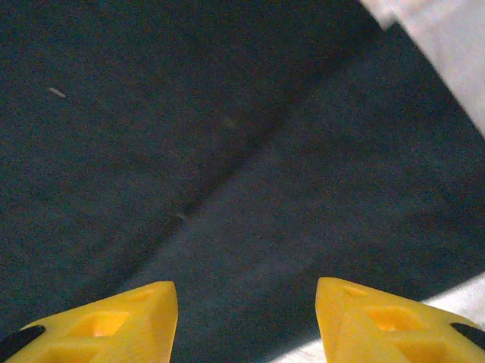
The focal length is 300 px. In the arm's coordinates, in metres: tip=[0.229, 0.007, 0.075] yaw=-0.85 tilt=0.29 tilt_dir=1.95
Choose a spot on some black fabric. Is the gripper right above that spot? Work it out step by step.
Black fabric: pixel (361, 190)
Spot straight below the gripper: (279, 208)
Gap right in the image ≈ 0.038 m
Gap up in the image ≈ 0.013 m
Image right, in the arm's axes = (cos(yaw), sin(yaw)) = (cos(-0.85), sin(-0.85)) = (0.660, -0.751)
Image up, in the arm's axes = (-sin(yaw), cos(yaw)) = (0.751, 0.660)
Move = gap right · image right + gap up · image up = 0.038 · (0.660, -0.751) + 0.013 · (0.751, 0.660) = (0.035, -0.020) m
Target = tip + move = (0.229, 0.007) + (0.035, -0.020) = (0.264, -0.013) m
Distance to move = √(0.035² + (-0.020)²) = 0.040 m
Lined up (within 0.02 m)? 0.040 ≥ 0.02, so no
